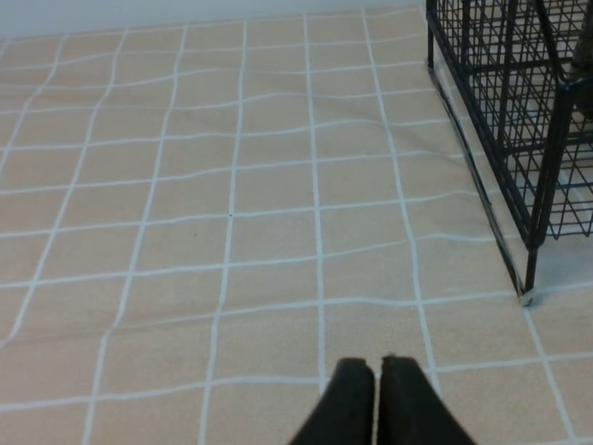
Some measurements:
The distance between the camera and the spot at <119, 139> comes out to 444 millimetres.
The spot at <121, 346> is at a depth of 310 millimetres.
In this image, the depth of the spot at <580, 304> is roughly 301 millimetres.
